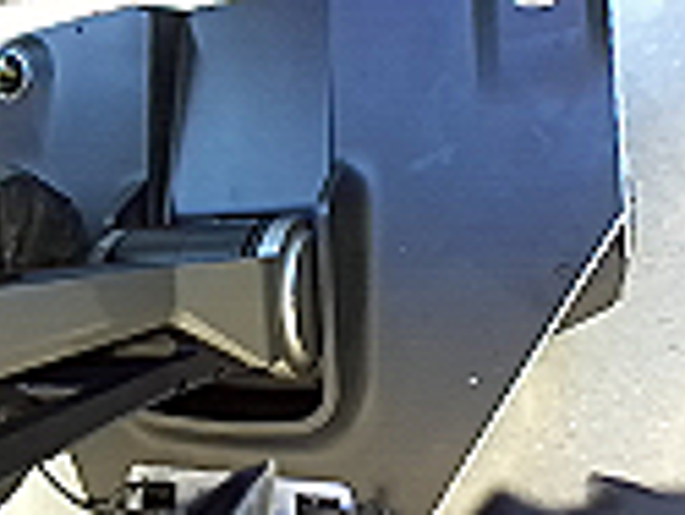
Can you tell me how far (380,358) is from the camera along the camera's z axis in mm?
403

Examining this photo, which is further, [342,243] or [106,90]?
[106,90]

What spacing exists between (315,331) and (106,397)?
6.73 inches

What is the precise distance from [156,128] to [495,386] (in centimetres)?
41.2

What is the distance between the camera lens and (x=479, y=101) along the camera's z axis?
0.403 m

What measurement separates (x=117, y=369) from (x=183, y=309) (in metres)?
0.047

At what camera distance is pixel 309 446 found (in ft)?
1.356

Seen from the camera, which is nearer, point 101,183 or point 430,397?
point 430,397

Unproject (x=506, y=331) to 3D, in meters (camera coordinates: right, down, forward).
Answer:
(0.129, 0.058, 0.383)

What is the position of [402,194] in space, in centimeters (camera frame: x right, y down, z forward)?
(5.0, -5.3, 41.2)

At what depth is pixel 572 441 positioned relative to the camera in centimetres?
63.3

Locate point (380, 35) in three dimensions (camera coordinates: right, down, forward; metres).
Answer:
(0.034, -0.194, 0.431)

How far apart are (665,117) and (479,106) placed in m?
0.353

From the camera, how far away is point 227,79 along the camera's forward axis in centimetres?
50.4

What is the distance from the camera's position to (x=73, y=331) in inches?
8.77

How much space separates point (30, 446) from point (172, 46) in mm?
444

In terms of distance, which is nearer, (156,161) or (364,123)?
(364,123)

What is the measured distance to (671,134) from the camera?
598 millimetres

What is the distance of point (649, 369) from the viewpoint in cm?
60.8

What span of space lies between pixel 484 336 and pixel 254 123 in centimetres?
29.6

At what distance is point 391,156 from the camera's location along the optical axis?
0.419m
